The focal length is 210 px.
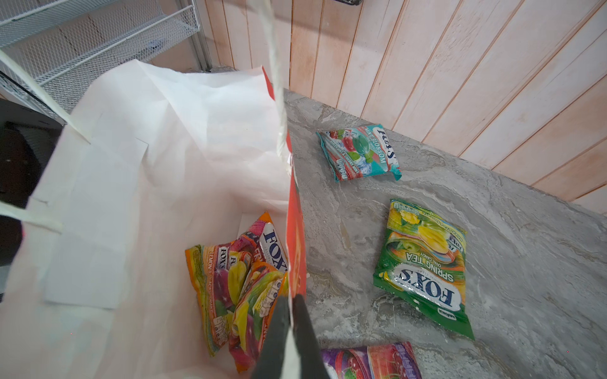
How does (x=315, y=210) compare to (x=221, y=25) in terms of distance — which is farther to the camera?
(x=221, y=25)

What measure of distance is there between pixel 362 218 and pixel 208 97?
0.319 m

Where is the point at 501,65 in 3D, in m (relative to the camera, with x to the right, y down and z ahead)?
(0.335, -0.177, 0.334)

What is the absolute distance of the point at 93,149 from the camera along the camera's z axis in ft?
0.485

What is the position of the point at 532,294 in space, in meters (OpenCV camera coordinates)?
(0.377, 0.157, 0.327)

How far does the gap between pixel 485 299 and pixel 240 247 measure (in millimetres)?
377

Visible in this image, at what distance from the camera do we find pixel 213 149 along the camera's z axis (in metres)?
0.228

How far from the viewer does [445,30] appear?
0.339 meters

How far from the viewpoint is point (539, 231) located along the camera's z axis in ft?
1.239

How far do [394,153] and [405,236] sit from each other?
0.161 m

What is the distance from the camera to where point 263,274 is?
0.243m

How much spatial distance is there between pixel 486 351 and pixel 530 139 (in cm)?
34.2

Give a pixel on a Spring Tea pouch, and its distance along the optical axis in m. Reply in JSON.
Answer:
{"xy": [424, 266], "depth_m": 0.313}

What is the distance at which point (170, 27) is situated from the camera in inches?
16.44

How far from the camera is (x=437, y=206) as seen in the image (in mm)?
401

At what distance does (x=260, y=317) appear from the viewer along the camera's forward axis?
0.667 ft

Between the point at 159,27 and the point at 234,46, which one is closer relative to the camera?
the point at 159,27

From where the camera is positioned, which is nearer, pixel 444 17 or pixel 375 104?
pixel 444 17
